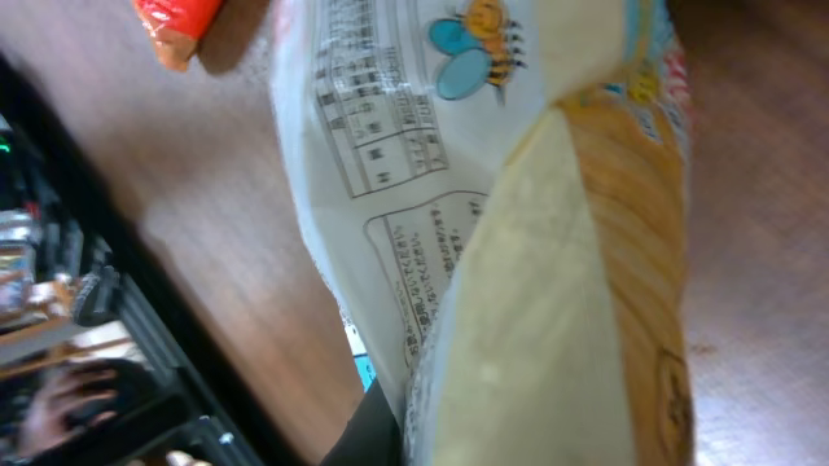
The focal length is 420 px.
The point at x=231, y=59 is 0cm above the table.
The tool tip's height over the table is 8cm.
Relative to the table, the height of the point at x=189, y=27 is 2cm.
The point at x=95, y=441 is 7cm above the table.
